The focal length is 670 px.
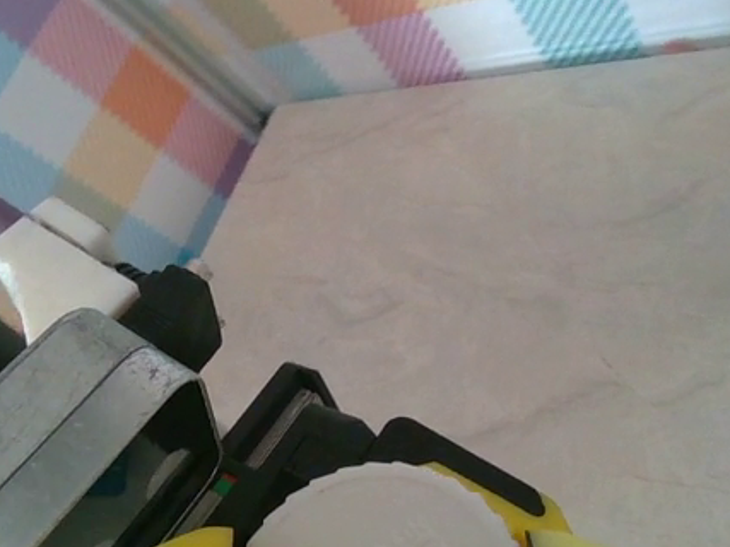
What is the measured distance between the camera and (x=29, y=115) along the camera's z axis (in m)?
0.718

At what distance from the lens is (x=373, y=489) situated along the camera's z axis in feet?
0.298

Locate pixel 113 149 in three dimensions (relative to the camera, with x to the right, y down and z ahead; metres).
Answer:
(-0.290, -0.143, 0.787)

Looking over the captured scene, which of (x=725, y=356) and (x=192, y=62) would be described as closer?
(x=725, y=356)

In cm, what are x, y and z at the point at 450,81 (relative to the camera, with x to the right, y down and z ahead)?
(8.5, -19.0, 68.0)

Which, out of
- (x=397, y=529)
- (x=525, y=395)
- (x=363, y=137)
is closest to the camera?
(x=397, y=529)

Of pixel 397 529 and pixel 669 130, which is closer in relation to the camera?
pixel 397 529

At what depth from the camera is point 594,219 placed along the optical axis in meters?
0.491

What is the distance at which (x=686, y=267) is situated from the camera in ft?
1.412

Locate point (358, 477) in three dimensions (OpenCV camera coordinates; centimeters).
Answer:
(-0.1, 2.9, 9.3)

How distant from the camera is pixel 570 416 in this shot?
0.428 metres

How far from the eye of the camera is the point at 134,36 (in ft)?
2.608

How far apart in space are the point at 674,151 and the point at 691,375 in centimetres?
17.1

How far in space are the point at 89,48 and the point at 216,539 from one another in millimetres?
784

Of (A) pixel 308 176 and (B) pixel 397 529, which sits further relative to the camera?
(A) pixel 308 176

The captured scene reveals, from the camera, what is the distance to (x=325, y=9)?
668 mm

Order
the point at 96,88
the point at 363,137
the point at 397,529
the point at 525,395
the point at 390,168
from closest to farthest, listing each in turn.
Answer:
the point at 397,529
the point at 525,395
the point at 390,168
the point at 363,137
the point at 96,88

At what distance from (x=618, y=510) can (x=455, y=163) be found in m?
0.336

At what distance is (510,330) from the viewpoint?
488mm

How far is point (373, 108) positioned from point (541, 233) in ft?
0.945

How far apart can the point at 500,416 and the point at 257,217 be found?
406 millimetres

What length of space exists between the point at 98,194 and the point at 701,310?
0.640 metres

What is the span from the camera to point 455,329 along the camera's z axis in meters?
0.519
